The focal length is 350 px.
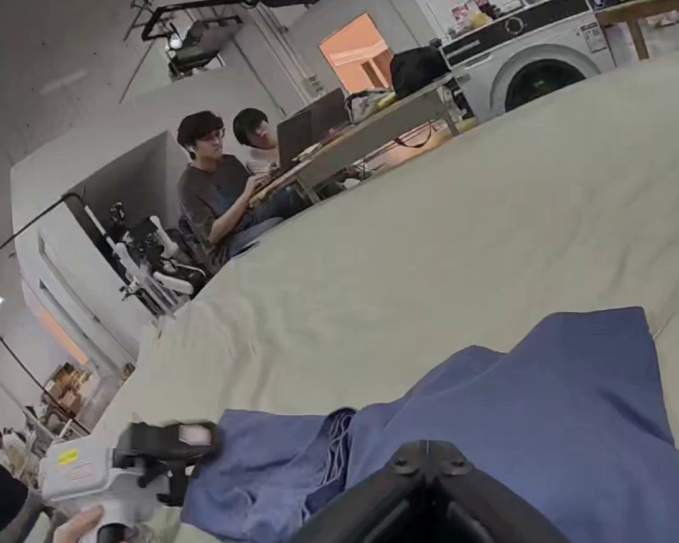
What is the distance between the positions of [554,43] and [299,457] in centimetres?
138.3

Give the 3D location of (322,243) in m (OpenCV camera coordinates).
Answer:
(-0.039, -0.062, 0.785)

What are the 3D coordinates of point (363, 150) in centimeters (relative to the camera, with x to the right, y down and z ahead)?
(8.7, -50.7, 144.0)

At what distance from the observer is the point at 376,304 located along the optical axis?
0.405 m

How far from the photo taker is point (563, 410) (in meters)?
0.150

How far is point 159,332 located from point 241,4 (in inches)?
204.41

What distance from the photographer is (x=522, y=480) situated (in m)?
0.132

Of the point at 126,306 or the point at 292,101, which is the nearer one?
the point at 126,306

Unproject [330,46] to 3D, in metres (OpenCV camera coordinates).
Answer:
(-0.363, -4.056, 5.666)

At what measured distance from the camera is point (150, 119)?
4613 millimetres

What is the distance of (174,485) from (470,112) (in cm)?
145.5

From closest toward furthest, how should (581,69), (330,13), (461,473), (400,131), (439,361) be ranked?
(461,473) < (439,361) < (581,69) < (400,131) < (330,13)

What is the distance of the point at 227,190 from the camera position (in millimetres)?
1758

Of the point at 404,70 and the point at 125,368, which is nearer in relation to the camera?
the point at 404,70

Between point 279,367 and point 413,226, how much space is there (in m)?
0.287

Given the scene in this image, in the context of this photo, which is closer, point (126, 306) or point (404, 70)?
point (404, 70)

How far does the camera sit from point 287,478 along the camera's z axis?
0.781 ft

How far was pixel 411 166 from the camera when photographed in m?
0.969

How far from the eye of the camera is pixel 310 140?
155.1 centimetres

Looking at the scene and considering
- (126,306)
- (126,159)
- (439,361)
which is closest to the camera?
(439,361)

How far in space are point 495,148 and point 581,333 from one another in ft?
1.875

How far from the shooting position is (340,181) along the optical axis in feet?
6.277

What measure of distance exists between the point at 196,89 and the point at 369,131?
533.8 centimetres
